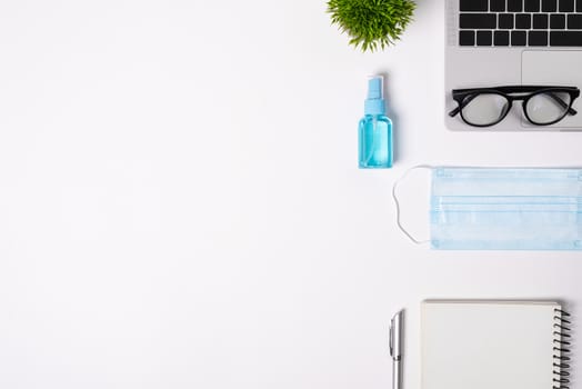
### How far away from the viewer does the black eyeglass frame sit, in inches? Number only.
37.8

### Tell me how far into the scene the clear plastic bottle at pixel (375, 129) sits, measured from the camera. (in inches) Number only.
39.3

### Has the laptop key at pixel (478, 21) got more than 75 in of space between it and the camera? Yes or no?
No

